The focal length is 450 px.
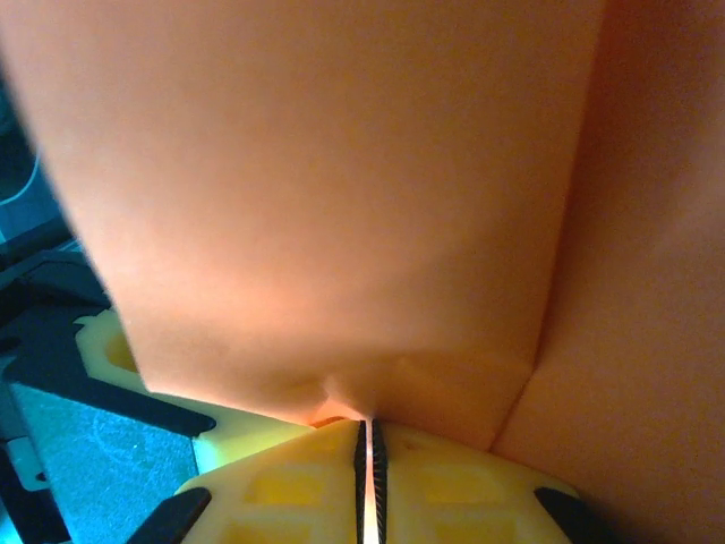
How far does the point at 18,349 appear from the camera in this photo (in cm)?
8.4

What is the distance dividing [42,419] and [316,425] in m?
0.049

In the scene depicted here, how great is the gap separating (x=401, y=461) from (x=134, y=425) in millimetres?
48

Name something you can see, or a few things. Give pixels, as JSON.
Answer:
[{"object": "thin orange sheet", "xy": [340, 193]}]

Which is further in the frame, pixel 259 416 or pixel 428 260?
pixel 259 416

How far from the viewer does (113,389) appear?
0.082m

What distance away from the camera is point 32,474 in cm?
9.3

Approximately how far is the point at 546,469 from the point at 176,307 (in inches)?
2.53

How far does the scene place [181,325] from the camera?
0.076m

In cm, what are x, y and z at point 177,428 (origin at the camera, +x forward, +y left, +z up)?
(8.0, 3.4, -2.8)

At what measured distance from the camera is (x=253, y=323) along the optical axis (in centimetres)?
7.3

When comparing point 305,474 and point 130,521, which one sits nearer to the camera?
point 305,474

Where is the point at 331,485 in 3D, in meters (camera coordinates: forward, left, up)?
(0.064, 0.005, -0.030)

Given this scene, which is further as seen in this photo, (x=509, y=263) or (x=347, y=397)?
(x=347, y=397)

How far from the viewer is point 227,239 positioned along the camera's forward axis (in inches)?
2.65

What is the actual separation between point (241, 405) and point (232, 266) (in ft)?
0.100

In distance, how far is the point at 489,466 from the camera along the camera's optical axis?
0.068 meters

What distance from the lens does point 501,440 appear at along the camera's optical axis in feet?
0.240
